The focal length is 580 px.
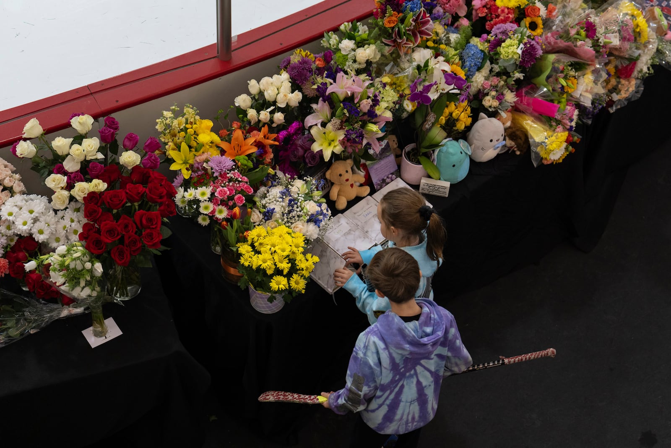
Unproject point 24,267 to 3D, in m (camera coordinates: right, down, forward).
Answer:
(-0.99, 0.14, 1.84)

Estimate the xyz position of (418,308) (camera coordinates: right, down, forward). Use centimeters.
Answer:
(27, 27, 187)

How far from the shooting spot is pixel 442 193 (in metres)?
2.60

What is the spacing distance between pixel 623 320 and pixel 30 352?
2.85 m

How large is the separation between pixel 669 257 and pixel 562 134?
4.44ft

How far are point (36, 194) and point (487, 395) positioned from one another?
7.17 feet

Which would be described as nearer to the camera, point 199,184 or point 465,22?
point 199,184

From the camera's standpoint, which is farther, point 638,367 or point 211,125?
point 638,367

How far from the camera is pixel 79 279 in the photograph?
68.5 inches

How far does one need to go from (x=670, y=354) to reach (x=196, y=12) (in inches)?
117

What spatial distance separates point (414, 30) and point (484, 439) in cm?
185

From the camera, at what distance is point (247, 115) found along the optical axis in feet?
7.46

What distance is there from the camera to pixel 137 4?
9.07 feet

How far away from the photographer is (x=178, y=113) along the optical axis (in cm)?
252

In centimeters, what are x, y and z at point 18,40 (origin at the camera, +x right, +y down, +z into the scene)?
(-137, -79, 252)

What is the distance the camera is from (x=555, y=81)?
111 inches

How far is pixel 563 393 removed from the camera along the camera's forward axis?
2.85 m

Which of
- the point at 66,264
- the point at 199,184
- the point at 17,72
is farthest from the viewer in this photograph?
the point at 17,72

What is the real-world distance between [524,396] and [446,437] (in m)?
0.46

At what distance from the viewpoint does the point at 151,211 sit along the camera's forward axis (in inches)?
72.0

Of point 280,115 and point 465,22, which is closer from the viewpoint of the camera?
point 280,115

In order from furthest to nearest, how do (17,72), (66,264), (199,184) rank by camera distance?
(17,72) → (199,184) → (66,264)

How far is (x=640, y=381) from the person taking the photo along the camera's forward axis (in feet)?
9.58
